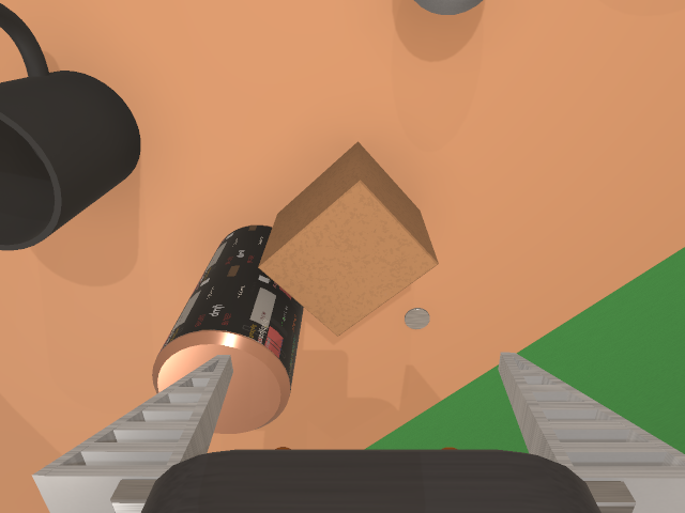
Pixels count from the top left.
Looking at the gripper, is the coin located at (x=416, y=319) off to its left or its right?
right
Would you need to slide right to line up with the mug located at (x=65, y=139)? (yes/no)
No.
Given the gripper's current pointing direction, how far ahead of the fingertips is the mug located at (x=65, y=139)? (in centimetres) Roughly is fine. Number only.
9
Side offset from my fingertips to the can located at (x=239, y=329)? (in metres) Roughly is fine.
left by 0.06
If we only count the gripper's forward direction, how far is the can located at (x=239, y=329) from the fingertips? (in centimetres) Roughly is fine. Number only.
5
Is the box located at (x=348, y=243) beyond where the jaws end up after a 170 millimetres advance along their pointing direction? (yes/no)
No.
